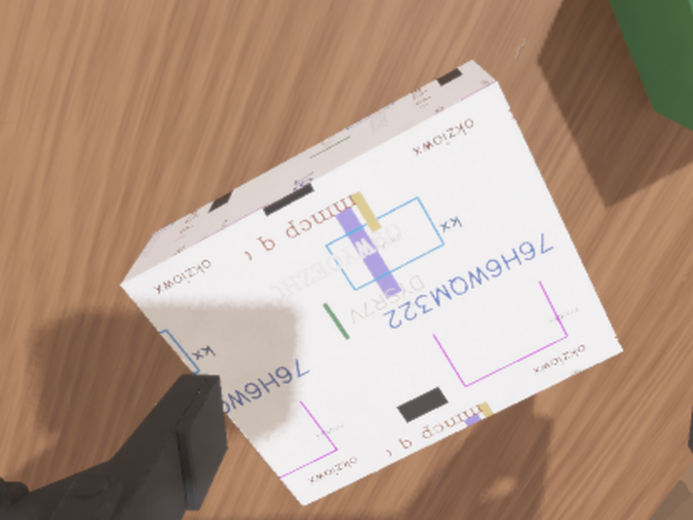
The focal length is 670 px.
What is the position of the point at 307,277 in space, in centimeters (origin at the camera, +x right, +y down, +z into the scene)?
(-0.9, 0.4, 16.2)

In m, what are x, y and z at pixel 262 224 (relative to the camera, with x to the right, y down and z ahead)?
(-0.019, -0.008, 0.156)

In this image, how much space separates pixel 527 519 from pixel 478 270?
0.413ft

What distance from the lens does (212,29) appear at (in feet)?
0.553

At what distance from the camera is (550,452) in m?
0.228

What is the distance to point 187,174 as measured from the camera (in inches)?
7.28

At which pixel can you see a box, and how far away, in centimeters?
(378,287), 16.3 centimeters

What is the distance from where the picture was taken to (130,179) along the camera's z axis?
0.186m

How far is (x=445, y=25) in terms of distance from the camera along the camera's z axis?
0.550 ft

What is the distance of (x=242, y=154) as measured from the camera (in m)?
0.182

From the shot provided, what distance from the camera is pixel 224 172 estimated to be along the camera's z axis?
0.606 ft

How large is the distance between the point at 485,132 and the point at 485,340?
5.5 centimetres

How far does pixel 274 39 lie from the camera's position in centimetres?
16.9
